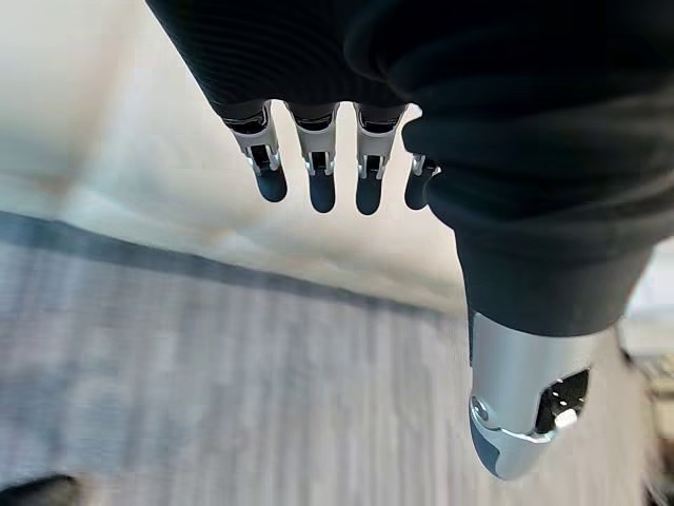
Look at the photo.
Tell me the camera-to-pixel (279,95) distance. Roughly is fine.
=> Around 0.09 m
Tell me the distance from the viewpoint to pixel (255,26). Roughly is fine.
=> Around 0.07 m
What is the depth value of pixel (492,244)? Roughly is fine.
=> Around 0.06 m
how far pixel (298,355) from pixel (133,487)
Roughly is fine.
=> Around 0.37 m
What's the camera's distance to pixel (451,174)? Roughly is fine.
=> Around 0.06 m
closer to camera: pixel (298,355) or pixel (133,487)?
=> Pixel (133,487)
